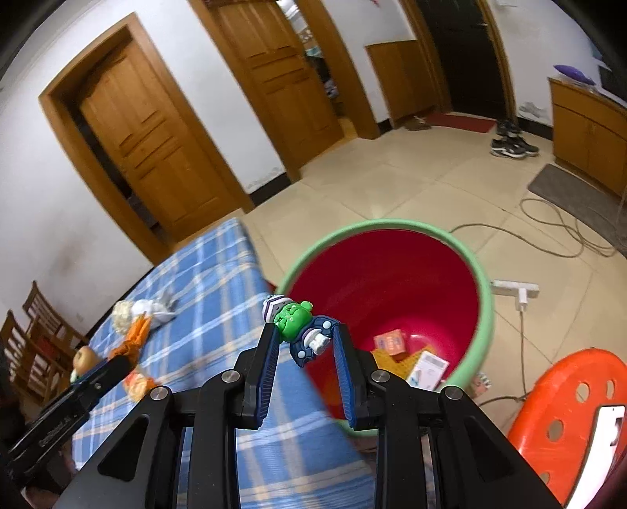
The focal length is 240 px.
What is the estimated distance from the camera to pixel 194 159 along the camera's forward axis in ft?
5.44

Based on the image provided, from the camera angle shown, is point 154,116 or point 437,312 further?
point 154,116

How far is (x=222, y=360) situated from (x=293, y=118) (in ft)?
7.16

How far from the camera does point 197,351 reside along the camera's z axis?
250 millimetres

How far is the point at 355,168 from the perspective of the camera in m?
1.65

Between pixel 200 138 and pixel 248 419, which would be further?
pixel 200 138

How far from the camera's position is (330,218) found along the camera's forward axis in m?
1.34

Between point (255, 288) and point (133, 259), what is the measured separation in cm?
191.6

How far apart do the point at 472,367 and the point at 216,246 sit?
40.6 cm

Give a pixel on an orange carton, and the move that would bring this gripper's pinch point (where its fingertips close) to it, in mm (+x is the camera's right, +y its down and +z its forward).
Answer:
(392, 343), offset (145, 94, 259)

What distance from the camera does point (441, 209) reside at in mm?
1018

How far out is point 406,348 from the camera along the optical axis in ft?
1.24

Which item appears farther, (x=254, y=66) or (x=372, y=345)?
(x=254, y=66)

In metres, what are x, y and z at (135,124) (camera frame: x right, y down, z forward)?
(-1.402, -1.169, 1.332)

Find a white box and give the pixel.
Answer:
(427,370)

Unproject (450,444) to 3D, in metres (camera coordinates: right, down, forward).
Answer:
(0.039, 0.049, 0.044)

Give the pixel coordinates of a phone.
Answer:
[606,431]

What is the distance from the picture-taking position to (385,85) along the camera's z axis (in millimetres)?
1663

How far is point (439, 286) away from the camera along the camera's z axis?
29.6 cm

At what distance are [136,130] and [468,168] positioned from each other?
243.4 cm
